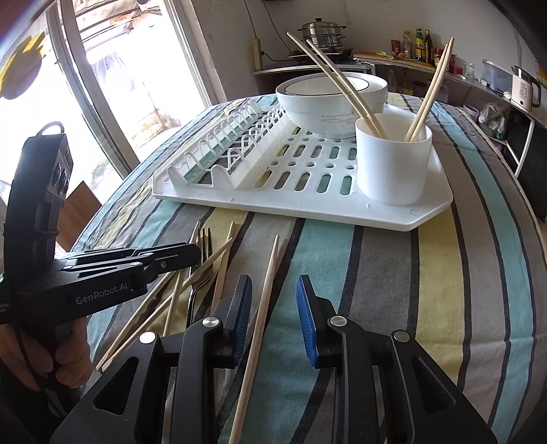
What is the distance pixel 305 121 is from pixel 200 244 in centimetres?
18.7

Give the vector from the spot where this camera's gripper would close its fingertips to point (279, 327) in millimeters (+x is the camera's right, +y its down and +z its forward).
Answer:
(4, 30, 4)

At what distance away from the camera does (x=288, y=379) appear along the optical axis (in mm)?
108

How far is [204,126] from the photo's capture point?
1.465ft

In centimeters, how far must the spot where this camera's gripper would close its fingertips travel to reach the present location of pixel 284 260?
4.0

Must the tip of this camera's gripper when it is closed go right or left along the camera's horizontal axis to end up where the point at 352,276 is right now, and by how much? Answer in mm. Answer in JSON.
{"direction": "right", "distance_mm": 58}

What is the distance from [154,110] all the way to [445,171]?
4018 mm

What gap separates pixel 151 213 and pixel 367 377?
0.296 meters

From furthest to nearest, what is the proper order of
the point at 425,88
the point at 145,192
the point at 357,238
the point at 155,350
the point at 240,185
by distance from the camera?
the point at 425,88
the point at 145,192
the point at 240,185
the point at 357,238
the point at 155,350

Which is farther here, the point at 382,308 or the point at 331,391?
the point at 382,308

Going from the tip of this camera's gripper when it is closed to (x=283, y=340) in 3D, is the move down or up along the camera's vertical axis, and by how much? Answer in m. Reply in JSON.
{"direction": "down", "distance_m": 0.037}

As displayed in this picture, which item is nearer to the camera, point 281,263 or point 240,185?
point 281,263

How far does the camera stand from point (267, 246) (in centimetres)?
17.9

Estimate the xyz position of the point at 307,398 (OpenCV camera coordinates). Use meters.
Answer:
(0.022, 0.104, 0.097)

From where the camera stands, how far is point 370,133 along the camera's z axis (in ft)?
0.514

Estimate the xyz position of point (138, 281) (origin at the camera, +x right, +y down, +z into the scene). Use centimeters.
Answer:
(-7.0, 2.7, 9.2)

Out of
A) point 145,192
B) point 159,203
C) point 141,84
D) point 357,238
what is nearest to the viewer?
point 357,238

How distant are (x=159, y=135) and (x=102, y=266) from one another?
386.3 cm

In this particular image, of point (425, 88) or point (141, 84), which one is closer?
point (425, 88)

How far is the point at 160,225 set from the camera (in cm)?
23.6

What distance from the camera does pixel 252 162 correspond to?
0.819ft

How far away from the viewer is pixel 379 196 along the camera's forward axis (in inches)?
6.32

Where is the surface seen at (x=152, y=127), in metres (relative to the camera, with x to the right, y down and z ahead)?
(-2.118, -1.808, 2.971)

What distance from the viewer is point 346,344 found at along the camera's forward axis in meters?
0.063

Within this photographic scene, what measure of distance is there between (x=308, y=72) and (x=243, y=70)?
41.5cm

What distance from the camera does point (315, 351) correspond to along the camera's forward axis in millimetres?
67

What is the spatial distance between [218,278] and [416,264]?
0.523 ft
